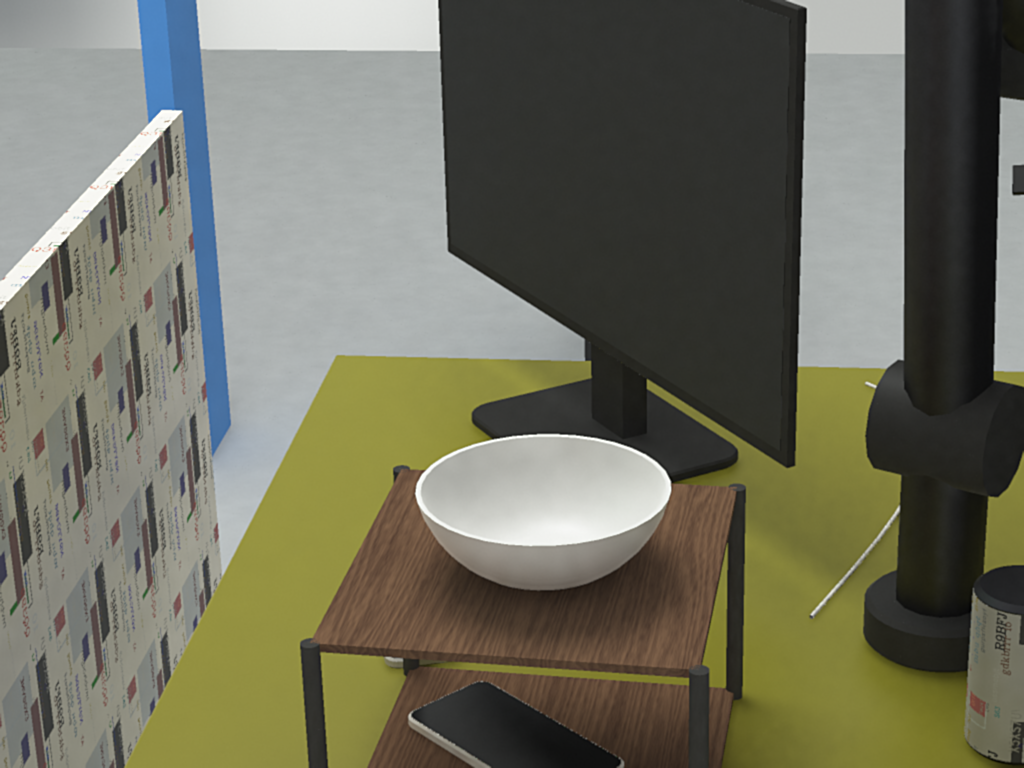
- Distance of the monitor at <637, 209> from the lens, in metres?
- 1.88 m
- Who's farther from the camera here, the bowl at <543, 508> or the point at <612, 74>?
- the point at <612, 74>
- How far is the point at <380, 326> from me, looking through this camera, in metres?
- 4.22 m
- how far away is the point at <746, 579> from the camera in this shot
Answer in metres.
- 1.78 m
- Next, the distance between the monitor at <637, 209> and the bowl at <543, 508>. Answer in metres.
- 0.45 m
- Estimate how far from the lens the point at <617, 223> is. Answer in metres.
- 1.91 m
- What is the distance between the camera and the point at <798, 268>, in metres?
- 1.69 m
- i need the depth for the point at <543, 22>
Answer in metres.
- 1.95 m
